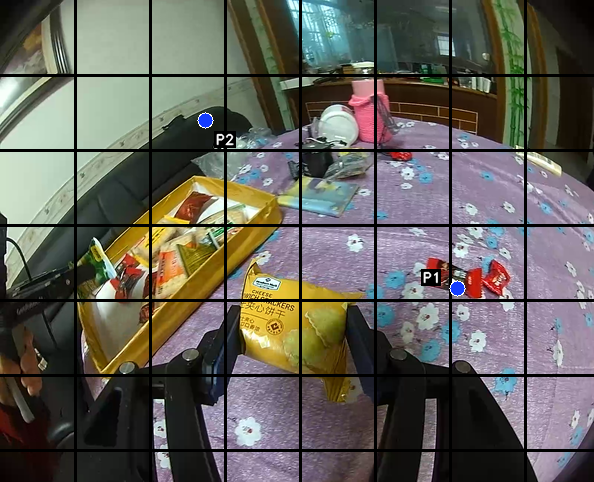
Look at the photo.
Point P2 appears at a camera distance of 111 cm.
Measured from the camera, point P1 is 17 cm away.
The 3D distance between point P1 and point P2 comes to 140 cm.
